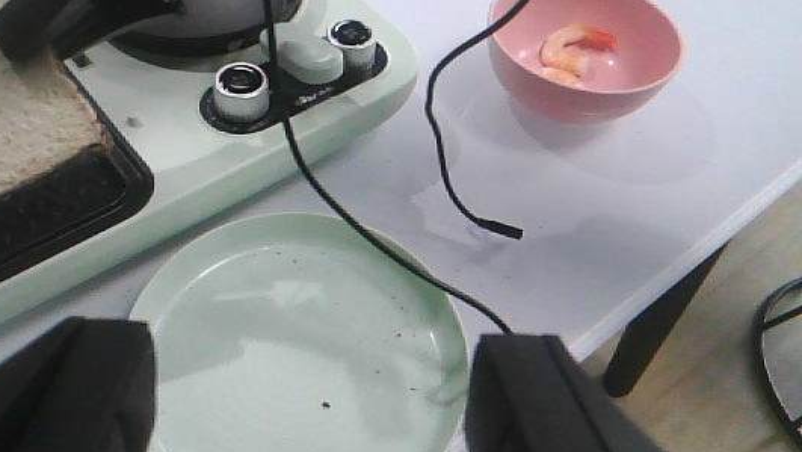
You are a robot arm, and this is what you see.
Operator: Should a rope on the silver knob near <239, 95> be pulled leftwards to centre it in the frame?
Robot: No.
Operator: Should the camera pan left to bring the silver knob to the centre of the shot?
Robot: Yes.
Operator: Would the silver knob overhang the gripper more than the pink bowl near <626, 74> does?
Robot: No.
